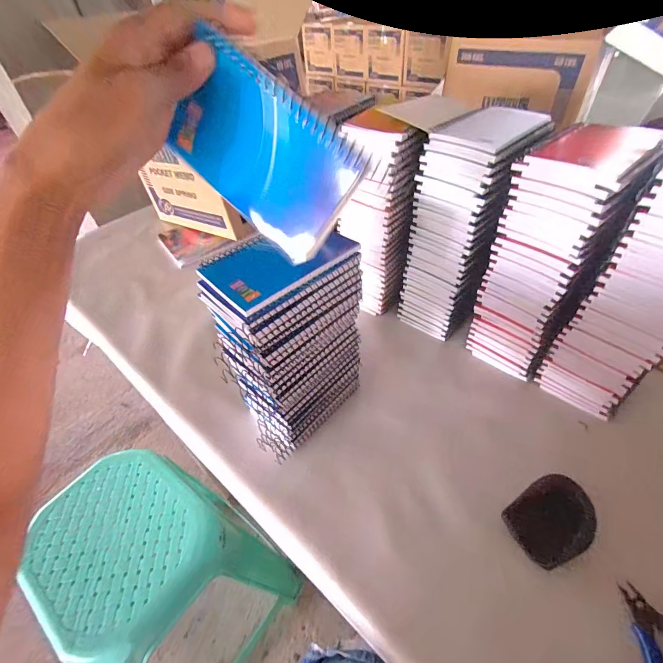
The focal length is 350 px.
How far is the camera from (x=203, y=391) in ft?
1.588

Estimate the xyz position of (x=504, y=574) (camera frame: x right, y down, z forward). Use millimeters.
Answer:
(162, 228, 332)

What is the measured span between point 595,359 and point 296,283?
0.365 metres

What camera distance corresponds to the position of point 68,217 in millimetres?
207

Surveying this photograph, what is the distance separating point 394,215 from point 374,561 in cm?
40.7

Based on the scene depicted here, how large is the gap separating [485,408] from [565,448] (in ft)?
0.310

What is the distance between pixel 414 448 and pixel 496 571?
136mm

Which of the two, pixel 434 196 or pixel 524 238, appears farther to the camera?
pixel 434 196

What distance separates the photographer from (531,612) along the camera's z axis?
1.028 feet

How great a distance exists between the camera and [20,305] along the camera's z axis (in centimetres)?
20.2

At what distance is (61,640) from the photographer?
511 mm

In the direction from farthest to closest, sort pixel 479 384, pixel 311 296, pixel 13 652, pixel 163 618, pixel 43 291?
pixel 13 652 → pixel 163 618 → pixel 479 384 → pixel 311 296 → pixel 43 291

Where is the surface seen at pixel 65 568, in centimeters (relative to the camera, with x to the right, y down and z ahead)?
(-42.8, 38.3, 56.9)

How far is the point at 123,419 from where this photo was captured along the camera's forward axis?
1.381m

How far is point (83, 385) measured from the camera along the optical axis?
1430 mm

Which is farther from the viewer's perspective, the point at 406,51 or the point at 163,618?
the point at 406,51

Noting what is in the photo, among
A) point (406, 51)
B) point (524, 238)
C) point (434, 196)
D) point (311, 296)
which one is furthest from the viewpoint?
point (406, 51)

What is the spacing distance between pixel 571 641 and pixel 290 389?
12.87 inches

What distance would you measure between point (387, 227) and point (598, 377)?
1.042 ft

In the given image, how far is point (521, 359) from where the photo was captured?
474mm

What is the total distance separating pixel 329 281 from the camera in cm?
32.1

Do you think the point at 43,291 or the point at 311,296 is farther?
the point at 311,296

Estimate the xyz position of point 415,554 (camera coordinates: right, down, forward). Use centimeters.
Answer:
(8.5, 22.6, 35.7)
